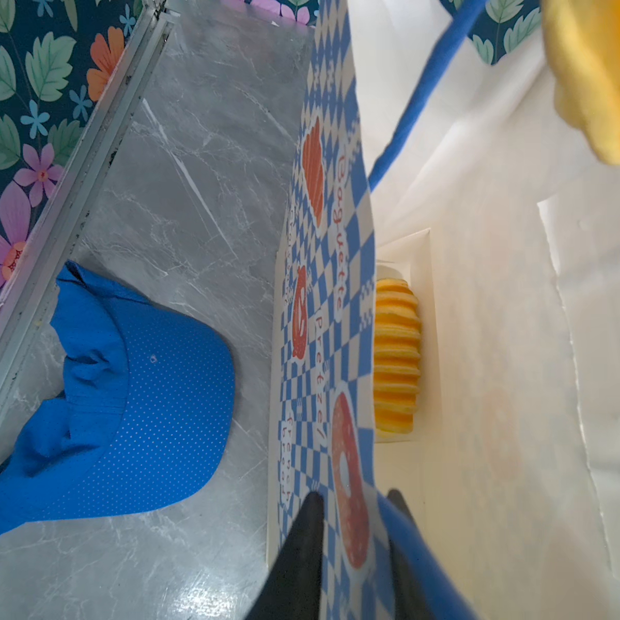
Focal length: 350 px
- How far should I advance the hand so its fingertips are level with the blue cap located at (119, 448)?
A: 101 millimeters
B: 142 millimeters
- B
- Would the gripper have to move left or right to meet the blue cap located at (119, 448)?
A: left
B: right
- A
